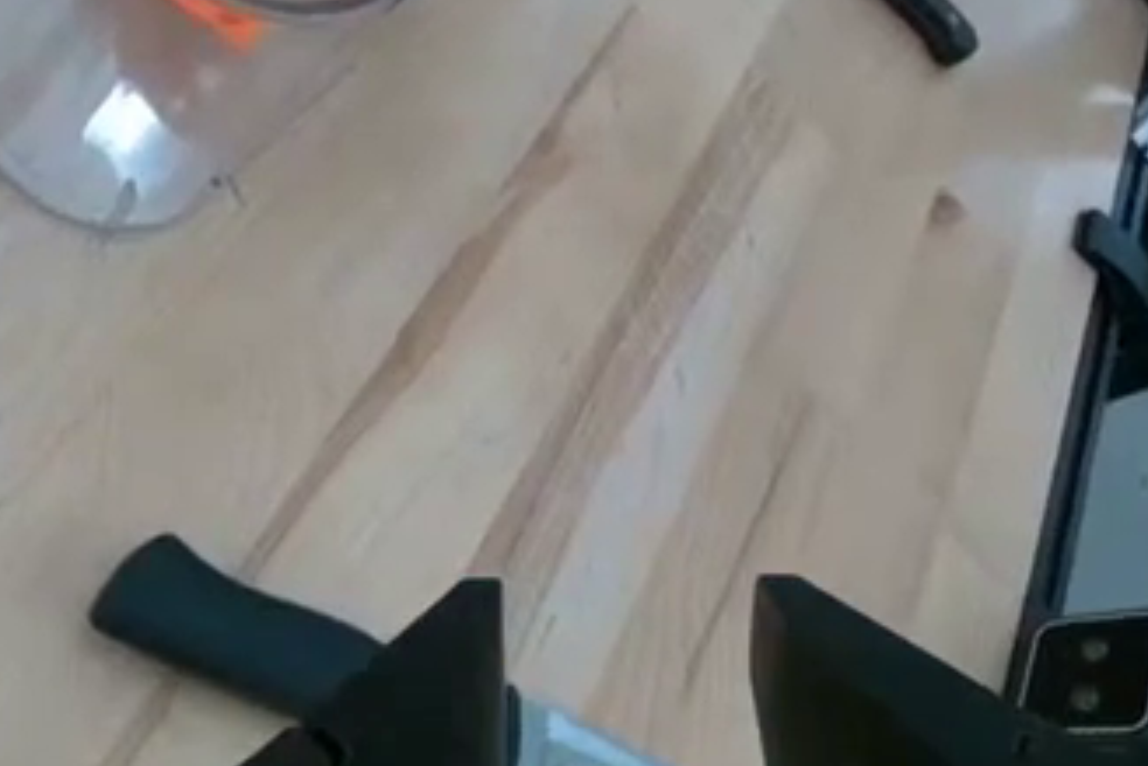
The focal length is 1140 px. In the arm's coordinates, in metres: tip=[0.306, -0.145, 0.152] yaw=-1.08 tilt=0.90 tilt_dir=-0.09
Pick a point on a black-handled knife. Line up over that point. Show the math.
Black-handled knife: pixel (183, 613)
Spot straight below the gripper: (139, 738)
Offset right in the picture: about 0.002 m
Offset up in the picture: about 0.024 m
Picture right, in the arm's axes = (cos(yaw), sin(yaw)) = (cos(-1.08), sin(-1.08)) = (0.471, -0.882)
Picture up, in the arm's axes = (-sin(yaw), cos(yaw)) = (0.882, 0.471)
Move = offset right * picture right + offset up * picture up = 0.002 * (0.471, -0.882) + 0.024 * (0.882, 0.471) = (0.022, 0.010) m
New position = tip + move = (0.306, -0.145) + (0.022, 0.010) = (0.328, -0.135) m
Length of the move = sqrt(0.022^2 + 0.010^2) = 0.024 m
Lined up to begin with (within 0.02 m)? 0.024 >= 0.02, so no
